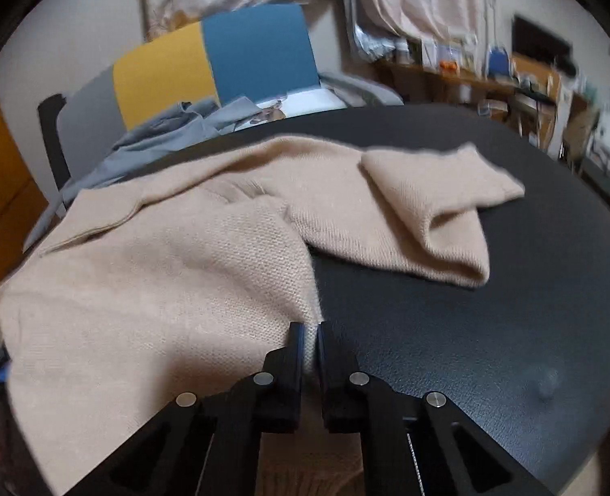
(1) How far off is the round black table seen at (491, 337) from whoever took this picture?
(A) 0.384m
(B) 0.108m
(C) 0.204m
Solution: B
(2) How much distance separates the camera from the grey garment seen at (167, 138)?
(A) 0.648m
(B) 1.262m
(C) 2.455m
Solution: A
(3) How much farther into the scene does the chair seen at (252, 57) lie than the beige knit sweater seen at (155, 272)?
(A) 0.214m
(B) 0.527m
(C) 0.336m
(D) 0.827m
Solution: B
(4) Verify: the point at (451, 250) has smaller depth from the camera than the point at (294, 122).
(A) No
(B) Yes
Solution: B
(5) closer to camera: the point at (415, 344) or the point at (515, 248)?
(A) the point at (415, 344)
(B) the point at (515, 248)
Solution: A
(6) the point at (354, 300) or the point at (494, 220) nearer to camera
(A) the point at (494, 220)
(B) the point at (354, 300)
Solution: B
